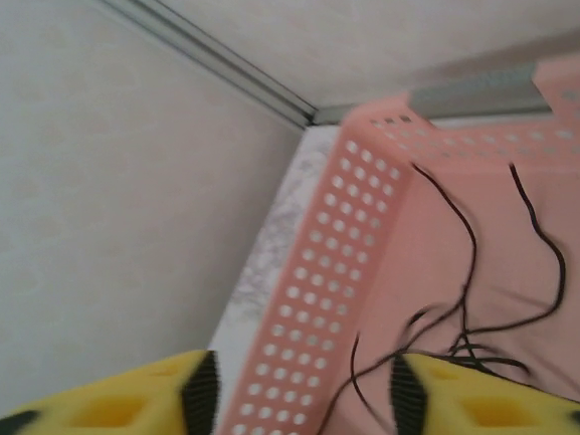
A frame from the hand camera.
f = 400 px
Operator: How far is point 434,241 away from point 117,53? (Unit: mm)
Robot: 423 mm
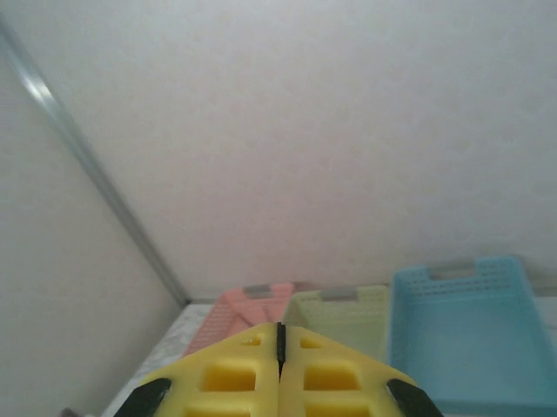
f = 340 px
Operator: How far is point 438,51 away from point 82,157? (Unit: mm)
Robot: 841 mm
